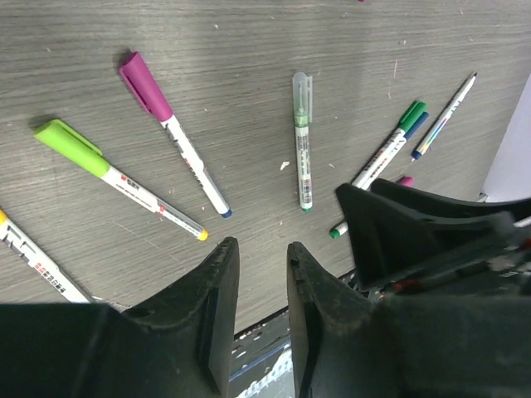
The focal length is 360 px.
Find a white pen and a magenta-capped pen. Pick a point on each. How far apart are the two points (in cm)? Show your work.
White pen: pixel (302, 82), depth ≈ 28.7 cm
Magenta-capped pen: pixel (133, 70), depth ≈ 19.6 cm
Difference in the image plane ≈ 10.4 cm
Depth difference = 28.7 - 19.6 = 9.1 cm
Straight-line distance = √(difference in the image plane² + depth difference²) = √(10.4² + 9.1²) = 13.8 cm
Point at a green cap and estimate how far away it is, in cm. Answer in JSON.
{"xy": [56, 134], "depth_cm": 18.7}
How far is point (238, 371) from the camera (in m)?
0.427
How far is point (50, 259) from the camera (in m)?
0.218
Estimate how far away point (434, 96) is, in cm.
42.1
